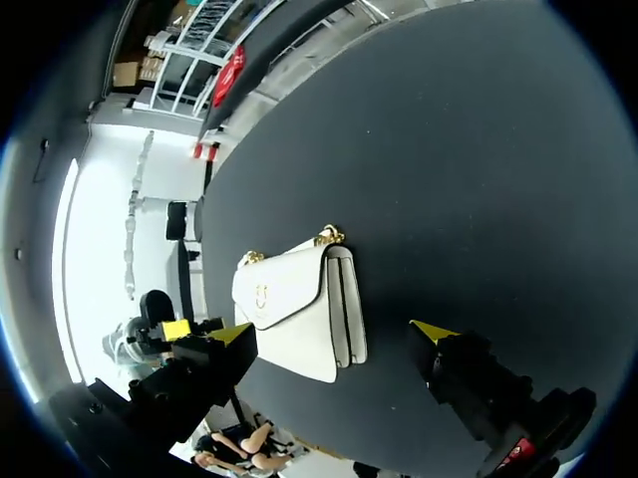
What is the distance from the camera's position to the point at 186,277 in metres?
1.082

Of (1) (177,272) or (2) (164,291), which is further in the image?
(2) (164,291)

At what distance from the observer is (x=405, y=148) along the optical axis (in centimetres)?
19.1

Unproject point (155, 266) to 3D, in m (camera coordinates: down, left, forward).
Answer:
(0.247, 2.230, 1.979)

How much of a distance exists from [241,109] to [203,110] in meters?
0.793

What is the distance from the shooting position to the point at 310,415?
10.60 inches

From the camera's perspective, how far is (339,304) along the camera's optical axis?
7.75 inches

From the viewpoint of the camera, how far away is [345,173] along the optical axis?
0.788 feet

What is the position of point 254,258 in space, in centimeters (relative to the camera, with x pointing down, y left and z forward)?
(1.8, 11.9, 31.5)

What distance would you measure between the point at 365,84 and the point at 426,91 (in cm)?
9.4

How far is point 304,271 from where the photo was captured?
0.642 ft

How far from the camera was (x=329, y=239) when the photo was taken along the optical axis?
22.6cm

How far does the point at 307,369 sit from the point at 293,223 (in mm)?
196

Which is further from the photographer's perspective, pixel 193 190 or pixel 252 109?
pixel 193 190

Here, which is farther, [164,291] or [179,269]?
[164,291]

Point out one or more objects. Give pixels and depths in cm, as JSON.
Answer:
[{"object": "bag", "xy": [294, 300], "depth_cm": 19.8}]

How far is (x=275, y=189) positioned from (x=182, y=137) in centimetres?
354.7

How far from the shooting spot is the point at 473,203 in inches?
5.83
